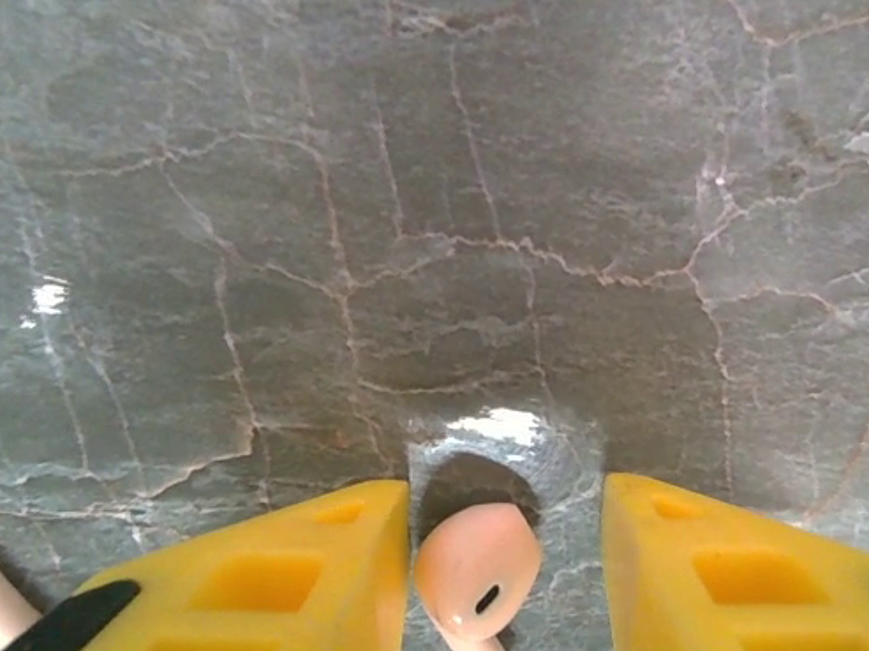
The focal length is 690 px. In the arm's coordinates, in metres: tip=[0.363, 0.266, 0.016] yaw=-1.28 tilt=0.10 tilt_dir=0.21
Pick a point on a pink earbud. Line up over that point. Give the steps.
Pink earbud: at (476, 567)
Where the gripper would land: (508, 504)
Error right in the picture ≈ -0.004 m
Error up in the picture ≈ -0.002 m
Picture right, in the arm's axes = (cos(yaw), sin(yaw)) = (cos(-1.28), sin(-1.28)) = (0.287, -0.958)
Picture up, in the arm's axes = (-sin(yaw), cos(yaw)) = (0.958, 0.287)
Move = error right × picture right + error up × picture up = -0.004 × (0.287, -0.958) + (-0.002) × (0.958, 0.287) = (-0.003, 0.003) m
Goal = tip + move = (0.363, 0.266) + (-0.003, 0.003) = (0.360, 0.269) m
Length of the move = √((-0.003)² + 0.003²) = 0.004 m
Lined up to begin with (within 0.02 m)? 0.004 < 0.02, so yes
